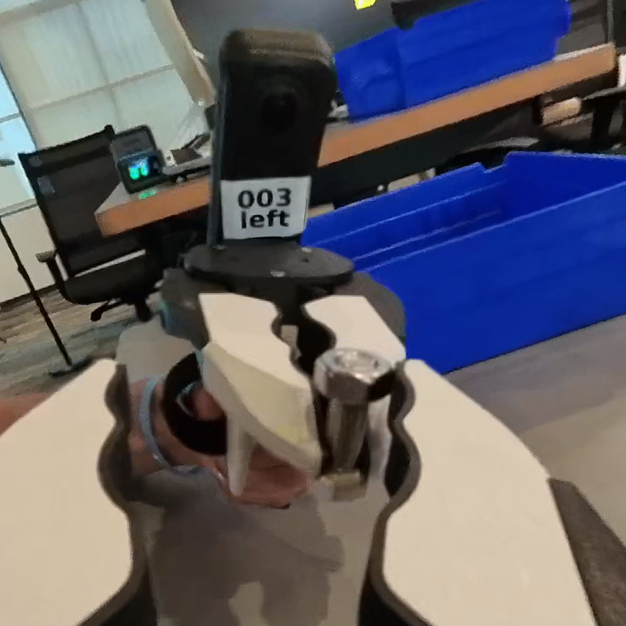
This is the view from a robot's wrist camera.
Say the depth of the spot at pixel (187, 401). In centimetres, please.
19.6
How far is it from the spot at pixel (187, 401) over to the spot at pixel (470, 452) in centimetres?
12.6
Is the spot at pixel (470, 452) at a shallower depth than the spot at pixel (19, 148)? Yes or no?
yes
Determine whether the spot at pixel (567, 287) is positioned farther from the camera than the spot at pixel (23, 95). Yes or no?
no
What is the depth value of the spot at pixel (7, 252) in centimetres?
462.3
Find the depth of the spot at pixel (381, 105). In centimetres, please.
92.6
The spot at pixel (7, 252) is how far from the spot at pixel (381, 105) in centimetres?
463.6
